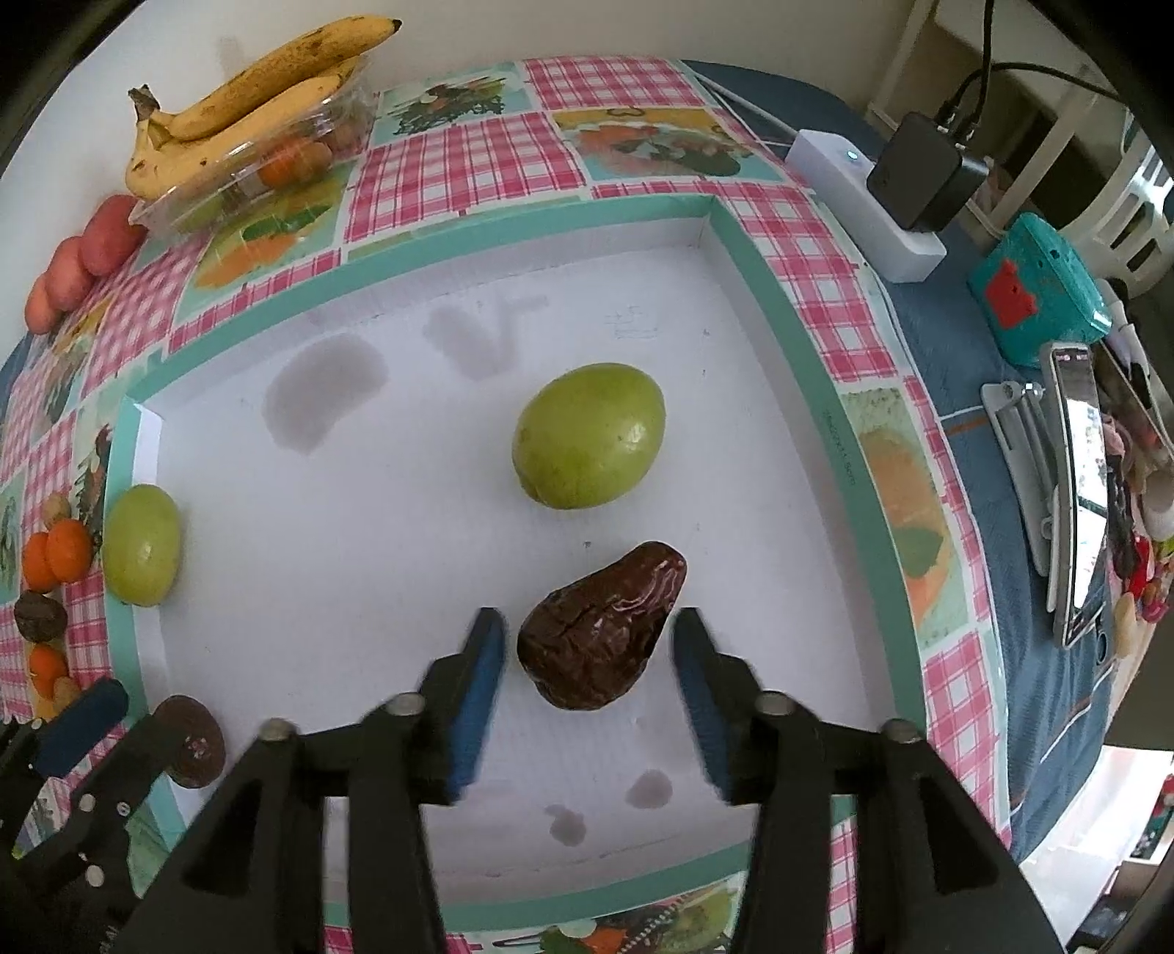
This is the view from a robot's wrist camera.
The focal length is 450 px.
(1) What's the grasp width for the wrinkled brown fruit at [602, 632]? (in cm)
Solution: 3.1 cm
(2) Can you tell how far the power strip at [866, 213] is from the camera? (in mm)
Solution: 176 mm
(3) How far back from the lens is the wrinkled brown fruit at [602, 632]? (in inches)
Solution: 4.3 in
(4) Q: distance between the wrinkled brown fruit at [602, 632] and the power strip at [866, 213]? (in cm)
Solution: 25.7 cm
